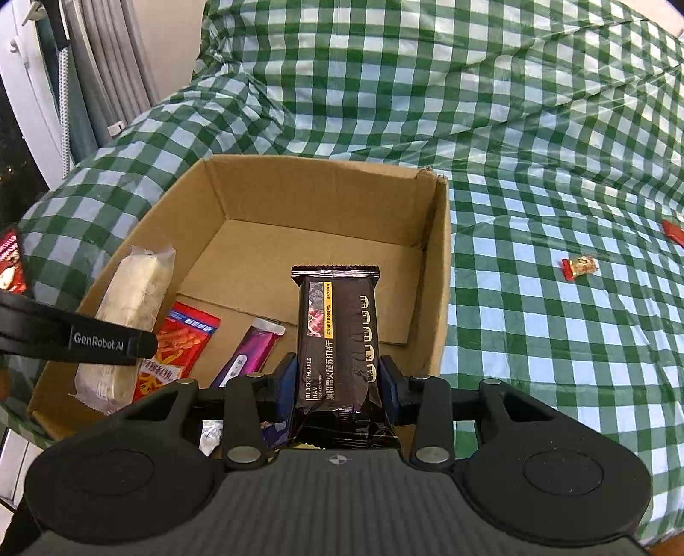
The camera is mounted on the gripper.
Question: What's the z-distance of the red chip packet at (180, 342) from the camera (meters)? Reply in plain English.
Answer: The estimated depth of the red chip packet at (180, 342) from the camera is 0.292 meters.

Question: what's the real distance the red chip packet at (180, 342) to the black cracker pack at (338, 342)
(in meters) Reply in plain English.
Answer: The 3D distance between the red chip packet at (180, 342) and the black cracker pack at (338, 342) comes to 0.219 meters.

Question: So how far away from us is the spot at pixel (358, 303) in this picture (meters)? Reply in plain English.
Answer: The range from the camera to the spot at pixel (358, 303) is 0.163 meters.

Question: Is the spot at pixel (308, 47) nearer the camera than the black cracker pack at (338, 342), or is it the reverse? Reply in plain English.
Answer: Comparing the spot at pixel (308, 47) with the black cracker pack at (338, 342), the nearer to the camera is the black cracker pack at (338, 342).

